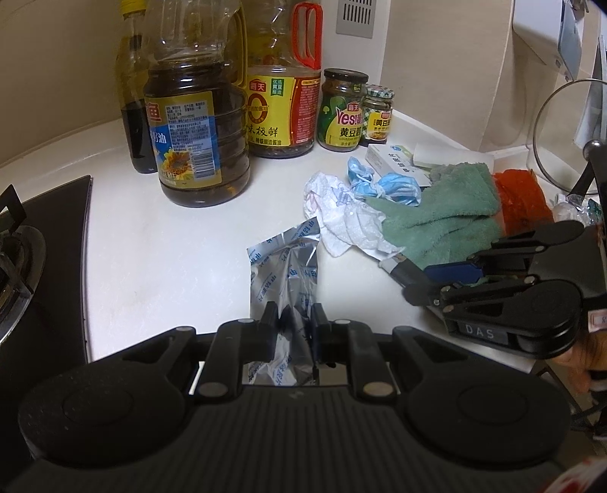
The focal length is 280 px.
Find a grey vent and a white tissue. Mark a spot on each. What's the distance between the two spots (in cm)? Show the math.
Grey vent: pixel (355, 14), depth ≈ 34.2 cm
White tissue: pixel (346, 220), depth ≈ 25.8 cm
Difference in the image plane ≈ 35.0 cm
Depth difference = 34.2 − 25.8 = 8.4 cm
Distance = √(difference in the image plane² + depth difference²) = √(35.0² + 8.4²) = 36.0 cm
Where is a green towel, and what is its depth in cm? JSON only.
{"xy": [452, 225], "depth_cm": 24.6}
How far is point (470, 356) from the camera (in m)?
0.067
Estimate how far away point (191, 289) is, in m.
0.219
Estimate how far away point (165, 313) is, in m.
0.199
